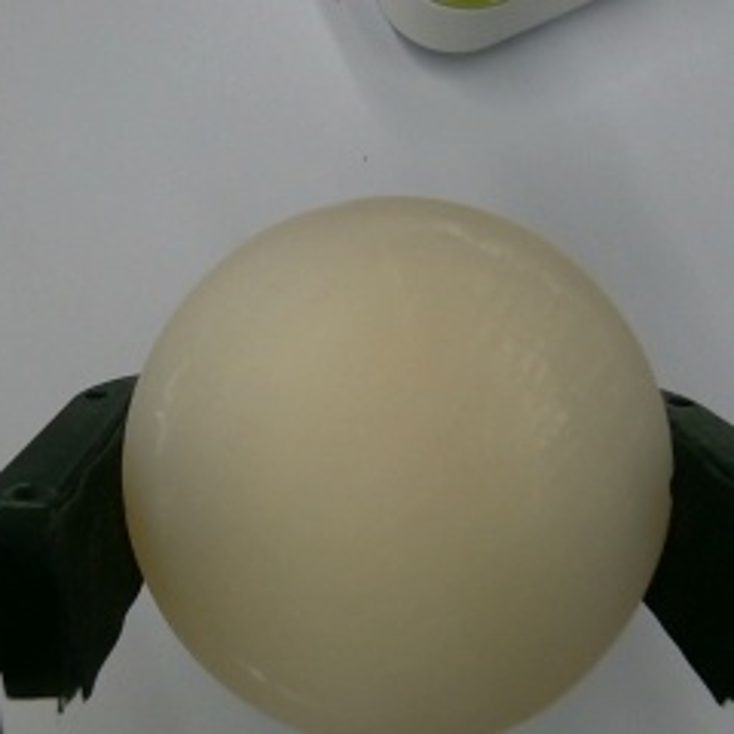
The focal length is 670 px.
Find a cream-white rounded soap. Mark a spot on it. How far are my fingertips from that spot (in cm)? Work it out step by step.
Where the fingertips would meet: at (363, 405), depth: about 11.2 cm
Cream-white rounded soap: at (399, 454), depth: about 6.9 cm
Ahead = object depth - fingertip depth = 6.9 - 11.2 = -4.3 cm
Right of the fingertips: about 0.0 cm
Down from the fingertips: about 0.3 cm
Distance = sqrt(ahead^2 + right^2 + down^2) = sqrt((-4.3)^2 + 0.0^2 + 0.3^2) = 4.3 cm
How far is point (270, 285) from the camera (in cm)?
7.4
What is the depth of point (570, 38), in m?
0.197
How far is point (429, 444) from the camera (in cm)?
6.9
